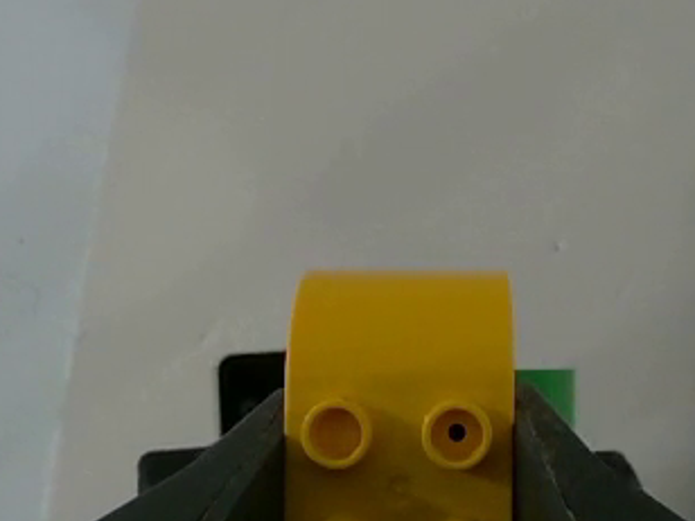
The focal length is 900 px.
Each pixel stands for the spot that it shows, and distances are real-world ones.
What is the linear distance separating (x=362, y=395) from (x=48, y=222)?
2.326 feet

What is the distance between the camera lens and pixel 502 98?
2.383ft

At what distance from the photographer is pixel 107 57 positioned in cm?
76.0

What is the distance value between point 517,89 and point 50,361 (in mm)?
457

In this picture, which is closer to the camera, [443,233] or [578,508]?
[578,508]

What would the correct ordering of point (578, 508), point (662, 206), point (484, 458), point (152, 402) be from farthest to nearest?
point (152, 402)
point (662, 206)
point (484, 458)
point (578, 508)

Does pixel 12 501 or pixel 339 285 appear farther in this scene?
pixel 12 501

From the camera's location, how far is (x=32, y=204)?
77.9 centimetres

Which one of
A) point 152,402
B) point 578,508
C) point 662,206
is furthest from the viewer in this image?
point 152,402

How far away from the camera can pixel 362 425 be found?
0.115 meters

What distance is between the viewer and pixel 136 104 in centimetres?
75.6

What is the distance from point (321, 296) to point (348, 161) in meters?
0.622

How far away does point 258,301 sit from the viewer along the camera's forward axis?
0.759 m

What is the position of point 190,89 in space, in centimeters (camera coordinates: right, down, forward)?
(-12.7, -14.0, 75.1)

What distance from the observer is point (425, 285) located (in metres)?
0.128

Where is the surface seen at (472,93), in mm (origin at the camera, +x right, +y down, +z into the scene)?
(103, -137, 728)

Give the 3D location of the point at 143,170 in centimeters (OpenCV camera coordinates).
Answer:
(-16.7, -7.4, 75.9)

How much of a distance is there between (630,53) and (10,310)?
0.564m

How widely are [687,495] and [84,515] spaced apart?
0.521m

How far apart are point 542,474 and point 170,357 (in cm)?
69.5

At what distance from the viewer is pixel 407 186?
0.740 m

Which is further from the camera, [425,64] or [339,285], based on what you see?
[425,64]

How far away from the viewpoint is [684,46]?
70.7cm
